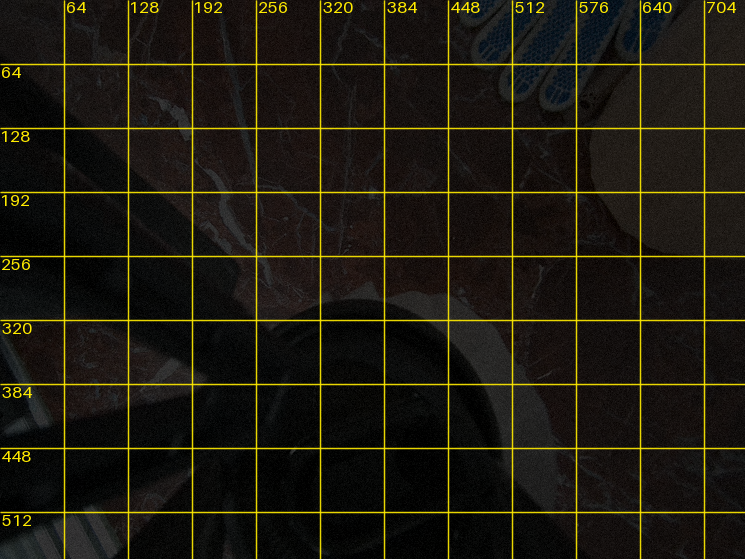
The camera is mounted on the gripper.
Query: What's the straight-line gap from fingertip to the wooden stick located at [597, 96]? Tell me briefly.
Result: Approximately 12.7 inches.
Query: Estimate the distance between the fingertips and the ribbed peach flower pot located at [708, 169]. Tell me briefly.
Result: Approximately 9.0 inches.
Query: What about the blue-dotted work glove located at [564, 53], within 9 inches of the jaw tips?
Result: No
